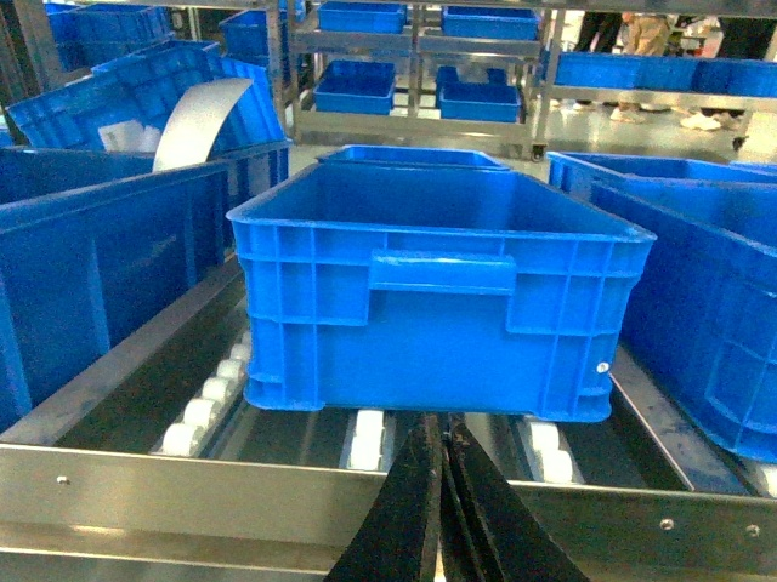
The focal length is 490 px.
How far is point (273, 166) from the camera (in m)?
1.04
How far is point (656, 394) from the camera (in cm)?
42.7
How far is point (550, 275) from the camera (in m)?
0.36
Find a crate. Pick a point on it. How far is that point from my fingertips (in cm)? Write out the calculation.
Where the fingertips would meet: pixel (441, 413), depth ≈ 10.0 cm
Crate: pixel (410, 287), depth ≈ 34.7 cm
Ahead = object depth − fingertip depth = 34.7 − 10.0 = 24.7 cm
Right of the fingertips ≈ 0.0 cm
Down from the fingertips ≈ -3.3 cm
Straight-line distance = √(ahead² + right² + down²) = √(24.7² + 0.0² + (-3.3)²) = 24.9 cm
